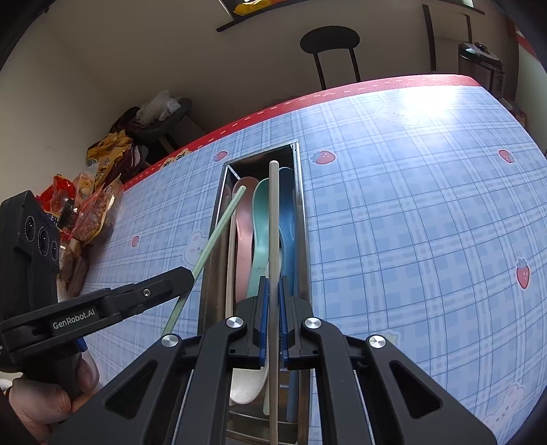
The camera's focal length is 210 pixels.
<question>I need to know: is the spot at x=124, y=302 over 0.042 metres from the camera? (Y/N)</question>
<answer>Y</answer>
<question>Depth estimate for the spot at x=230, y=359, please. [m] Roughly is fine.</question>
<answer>0.07</answer>
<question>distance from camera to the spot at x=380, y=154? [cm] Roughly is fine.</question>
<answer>21</answer>
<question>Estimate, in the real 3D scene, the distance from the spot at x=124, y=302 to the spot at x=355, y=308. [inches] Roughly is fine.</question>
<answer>6</answer>
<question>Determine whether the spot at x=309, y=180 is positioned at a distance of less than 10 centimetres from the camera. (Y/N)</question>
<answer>N</answer>
